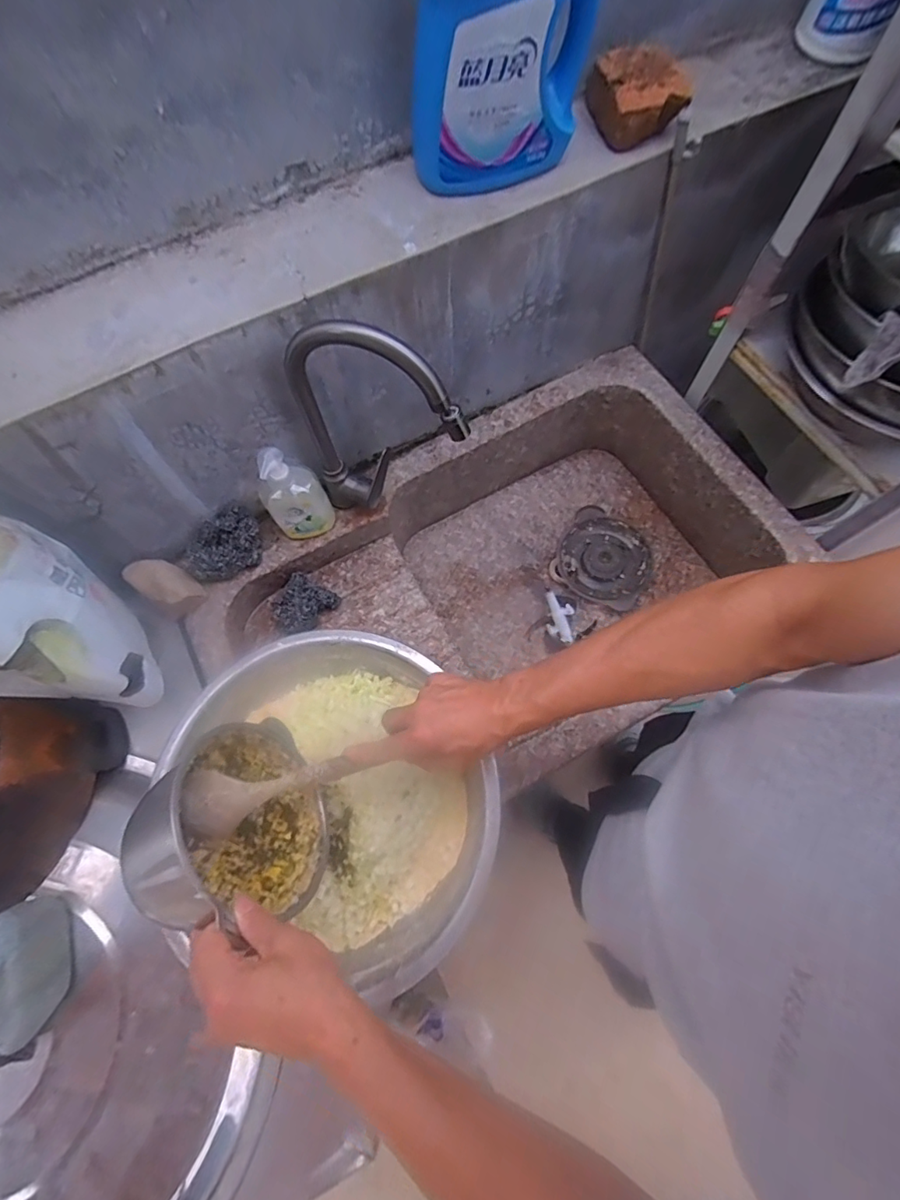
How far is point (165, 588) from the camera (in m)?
0.713
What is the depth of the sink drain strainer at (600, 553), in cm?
98.5
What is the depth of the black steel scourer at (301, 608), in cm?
79.5
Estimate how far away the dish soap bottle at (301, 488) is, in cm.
71.9
